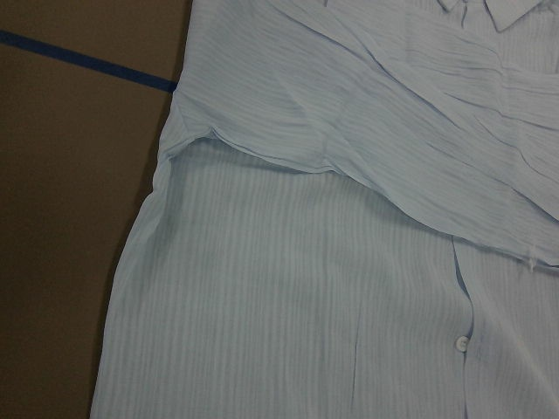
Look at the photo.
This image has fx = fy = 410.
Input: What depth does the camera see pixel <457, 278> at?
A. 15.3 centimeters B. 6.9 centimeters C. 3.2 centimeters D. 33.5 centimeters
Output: D.
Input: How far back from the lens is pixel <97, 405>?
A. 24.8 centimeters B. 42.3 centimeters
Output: A.
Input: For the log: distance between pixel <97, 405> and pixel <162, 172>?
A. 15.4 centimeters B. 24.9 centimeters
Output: A.
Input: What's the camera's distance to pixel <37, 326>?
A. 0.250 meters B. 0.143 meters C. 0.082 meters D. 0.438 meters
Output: A.
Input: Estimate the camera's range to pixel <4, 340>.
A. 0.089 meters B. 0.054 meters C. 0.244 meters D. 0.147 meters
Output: C.
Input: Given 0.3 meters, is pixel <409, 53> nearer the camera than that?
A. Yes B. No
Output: B.
